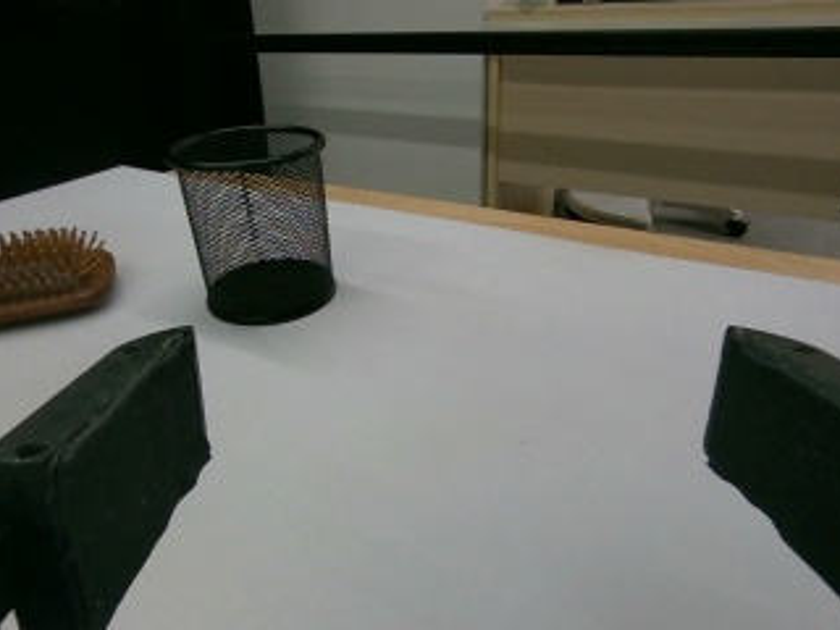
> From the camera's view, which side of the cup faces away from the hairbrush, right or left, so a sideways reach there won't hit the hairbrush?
right
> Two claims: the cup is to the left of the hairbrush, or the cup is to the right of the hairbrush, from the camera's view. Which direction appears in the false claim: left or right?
left
